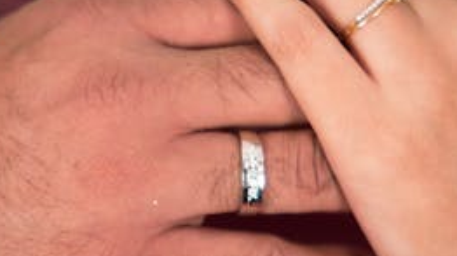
- What is the true length of the silver wedding ring near <252, 169>, not its size in pixels?
- 21 millimeters.
- At what distance from the camera does the silver wedding ring near <252, 169> appear?
- 256 millimeters.
